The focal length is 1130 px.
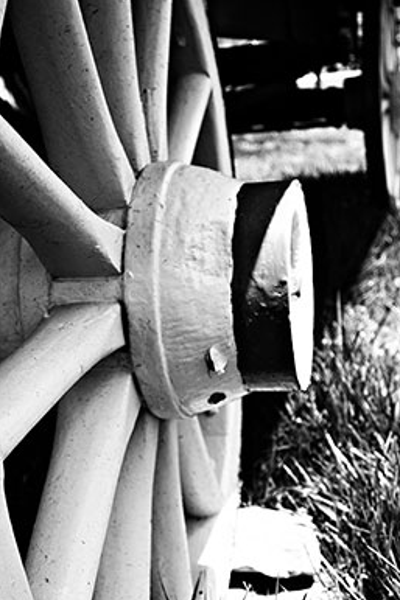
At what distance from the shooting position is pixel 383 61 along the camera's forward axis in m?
3.98

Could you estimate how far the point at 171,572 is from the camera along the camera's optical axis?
1.51 m

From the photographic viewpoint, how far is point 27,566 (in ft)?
3.67

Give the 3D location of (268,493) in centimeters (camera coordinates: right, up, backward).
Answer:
(13, -36, -210)

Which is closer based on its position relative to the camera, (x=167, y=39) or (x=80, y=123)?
(x=80, y=123)

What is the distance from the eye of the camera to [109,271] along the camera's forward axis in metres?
1.25

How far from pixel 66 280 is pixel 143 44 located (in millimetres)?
429

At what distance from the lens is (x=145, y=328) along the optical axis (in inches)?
49.6

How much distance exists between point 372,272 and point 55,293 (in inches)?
91.4

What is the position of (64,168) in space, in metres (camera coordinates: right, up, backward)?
(-0.15, 0.15, -1.28)

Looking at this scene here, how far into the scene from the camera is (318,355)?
98.4 inches

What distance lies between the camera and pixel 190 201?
134cm

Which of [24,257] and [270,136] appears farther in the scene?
[270,136]

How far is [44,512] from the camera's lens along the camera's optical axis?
3.82 ft

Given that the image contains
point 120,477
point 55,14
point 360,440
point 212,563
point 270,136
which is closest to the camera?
point 55,14

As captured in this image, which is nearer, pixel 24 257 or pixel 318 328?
pixel 24 257

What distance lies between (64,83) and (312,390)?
4.16ft

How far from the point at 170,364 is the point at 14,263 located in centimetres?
21

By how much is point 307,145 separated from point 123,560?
25.4 feet

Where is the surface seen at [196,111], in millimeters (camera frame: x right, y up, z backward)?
(-5, 283, -1689)

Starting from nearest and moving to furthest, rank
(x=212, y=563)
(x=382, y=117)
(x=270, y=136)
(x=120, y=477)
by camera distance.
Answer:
(x=120, y=477), (x=212, y=563), (x=382, y=117), (x=270, y=136)

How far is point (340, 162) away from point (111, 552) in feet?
18.9

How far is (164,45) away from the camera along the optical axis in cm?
153
